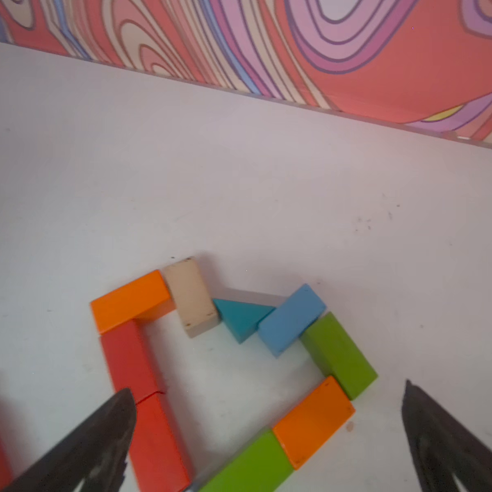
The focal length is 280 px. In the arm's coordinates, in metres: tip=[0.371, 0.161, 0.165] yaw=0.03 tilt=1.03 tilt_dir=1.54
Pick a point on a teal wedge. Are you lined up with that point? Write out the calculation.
Teal wedge: at (240, 317)
Spot straight below the gripper: (254, 420)
Error right in the picture: about -0.016 m
Error up in the picture: about 0.070 m
Picture right, in the arm's axes = (cos(yaw), sin(yaw)) = (cos(0.03), sin(0.03)) = (1.000, 0.030)
Picture up, in the arm's axes = (-sin(yaw), cos(yaw)) = (-0.030, 1.000)
Move = error right * picture right + error up * picture up = -0.016 * (1.000, 0.030) + 0.070 * (-0.030, 1.000) = (-0.018, 0.070) m
New position = tip + move = (0.371, 0.161) + (-0.018, 0.070) = (0.353, 0.231) m
Length of the move = sqrt((-0.018)^2 + 0.070^2) = 0.072 m
Lined up (within 0.02 m)? 0.072 >= 0.02, so no
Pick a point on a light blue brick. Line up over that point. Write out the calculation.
Light blue brick: at (291, 319)
Spot straight below the gripper: (254, 420)
Error right in the picture: about 0.027 m
Error up in the picture: about 0.070 m
Picture right, in the arm's axes = (cos(yaw), sin(yaw)) = (cos(0.03), sin(0.03)) = (1.000, 0.030)
Picture up, in the arm's axes = (-sin(yaw), cos(yaw)) = (-0.030, 1.000)
Move = error right * picture right + error up * picture up = 0.027 * (1.000, 0.030) + 0.070 * (-0.030, 1.000) = (0.025, 0.071) m
New position = tip + move = (0.371, 0.161) + (0.025, 0.071) = (0.396, 0.232) m
Length of the move = sqrt(0.025^2 + 0.071^2) = 0.075 m
Lined up to begin with (within 0.02 m)? 0.075 >= 0.02, so no
